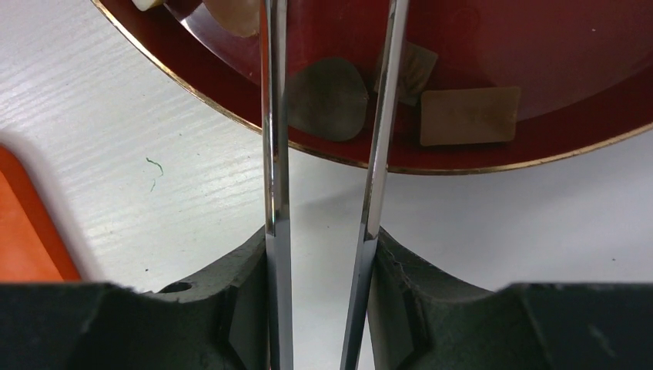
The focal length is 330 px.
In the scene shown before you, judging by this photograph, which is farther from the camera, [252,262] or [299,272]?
[299,272]

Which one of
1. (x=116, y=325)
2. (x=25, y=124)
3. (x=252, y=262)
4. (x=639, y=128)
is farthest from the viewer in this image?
(x=25, y=124)

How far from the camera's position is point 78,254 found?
19.0cm

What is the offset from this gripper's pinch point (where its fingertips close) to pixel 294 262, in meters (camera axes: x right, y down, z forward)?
(-0.015, 0.025, 0.031)

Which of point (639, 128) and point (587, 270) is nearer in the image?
point (639, 128)

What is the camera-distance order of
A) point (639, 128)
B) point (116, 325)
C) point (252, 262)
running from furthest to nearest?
point (639, 128), point (252, 262), point (116, 325)

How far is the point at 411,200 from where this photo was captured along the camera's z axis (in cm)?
16.2

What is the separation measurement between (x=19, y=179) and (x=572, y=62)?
25.9cm

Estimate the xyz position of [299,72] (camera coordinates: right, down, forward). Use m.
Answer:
(-0.010, -0.042, 0.123)

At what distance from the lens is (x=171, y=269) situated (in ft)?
0.620

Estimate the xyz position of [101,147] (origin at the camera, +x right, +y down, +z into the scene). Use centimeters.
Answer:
(-11.1, -1.9, 16.3)

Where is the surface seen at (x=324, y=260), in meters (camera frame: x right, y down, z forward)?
(0.000, 0.040, 0.179)

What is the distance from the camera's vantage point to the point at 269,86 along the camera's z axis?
0.092 metres

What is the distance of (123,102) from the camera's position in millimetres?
154

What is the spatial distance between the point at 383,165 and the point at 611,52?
0.352 feet

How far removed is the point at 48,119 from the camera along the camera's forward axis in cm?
16.0

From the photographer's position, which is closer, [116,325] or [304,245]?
[116,325]

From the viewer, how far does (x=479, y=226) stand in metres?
0.165

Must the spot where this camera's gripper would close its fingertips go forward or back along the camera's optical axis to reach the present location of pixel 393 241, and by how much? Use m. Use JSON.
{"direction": "back", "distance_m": 0.037}

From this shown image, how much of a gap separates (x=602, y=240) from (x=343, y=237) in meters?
0.128

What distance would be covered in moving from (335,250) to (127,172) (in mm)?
113

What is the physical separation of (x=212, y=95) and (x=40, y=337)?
0.106m

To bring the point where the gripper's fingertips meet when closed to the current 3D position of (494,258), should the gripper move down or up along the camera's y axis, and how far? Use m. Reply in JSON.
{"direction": "down", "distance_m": 0.021}

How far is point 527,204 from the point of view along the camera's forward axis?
158 millimetres

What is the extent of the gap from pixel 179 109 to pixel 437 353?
0.145 m

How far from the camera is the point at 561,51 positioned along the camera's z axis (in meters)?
0.129

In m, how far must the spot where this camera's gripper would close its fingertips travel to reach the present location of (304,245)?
0.032
